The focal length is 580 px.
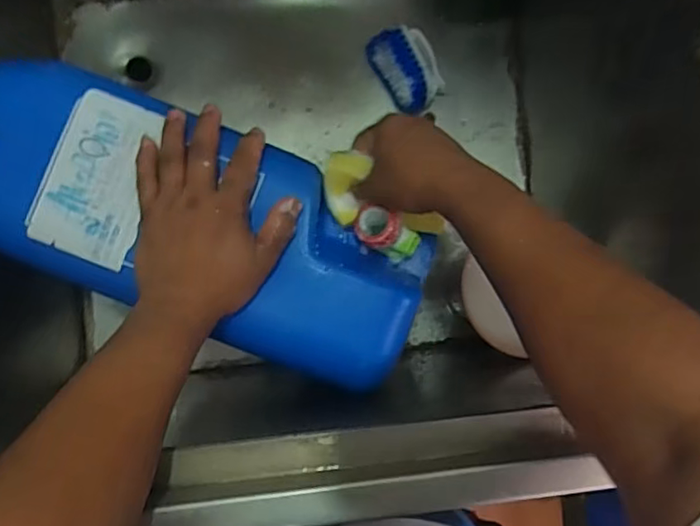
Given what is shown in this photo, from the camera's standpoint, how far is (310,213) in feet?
1.520

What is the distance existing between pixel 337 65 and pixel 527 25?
265 millimetres

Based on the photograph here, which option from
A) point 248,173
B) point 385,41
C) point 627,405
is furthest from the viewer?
point 385,41

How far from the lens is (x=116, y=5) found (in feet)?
2.556

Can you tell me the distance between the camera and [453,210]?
37.2 cm

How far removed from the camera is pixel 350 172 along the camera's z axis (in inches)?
18.52

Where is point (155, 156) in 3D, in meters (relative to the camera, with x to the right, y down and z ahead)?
(-0.146, -0.079, 0.441)

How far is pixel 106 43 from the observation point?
0.773m

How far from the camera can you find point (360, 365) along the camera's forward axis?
0.466m

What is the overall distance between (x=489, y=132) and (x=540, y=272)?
52.0 cm

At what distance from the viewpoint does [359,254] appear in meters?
0.489

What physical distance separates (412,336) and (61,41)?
603mm

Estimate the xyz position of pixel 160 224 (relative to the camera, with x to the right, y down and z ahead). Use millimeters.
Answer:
(-139, -28, 428)

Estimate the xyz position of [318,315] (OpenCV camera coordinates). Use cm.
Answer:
(-2.4, 4.2, 45.8)

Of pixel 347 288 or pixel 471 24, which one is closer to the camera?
pixel 347 288

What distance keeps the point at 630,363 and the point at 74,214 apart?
39.8 centimetres

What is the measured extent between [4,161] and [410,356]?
0.517m

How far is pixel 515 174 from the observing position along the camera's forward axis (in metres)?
0.783

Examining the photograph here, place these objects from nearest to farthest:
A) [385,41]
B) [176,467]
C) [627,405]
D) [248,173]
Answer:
[627,405] → [176,467] → [248,173] → [385,41]

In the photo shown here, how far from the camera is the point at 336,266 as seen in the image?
1.488ft

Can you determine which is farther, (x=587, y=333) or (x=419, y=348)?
(x=419, y=348)

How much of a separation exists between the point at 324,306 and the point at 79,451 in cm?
21.1

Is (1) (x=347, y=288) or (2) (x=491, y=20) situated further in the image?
(2) (x=491, y=20)
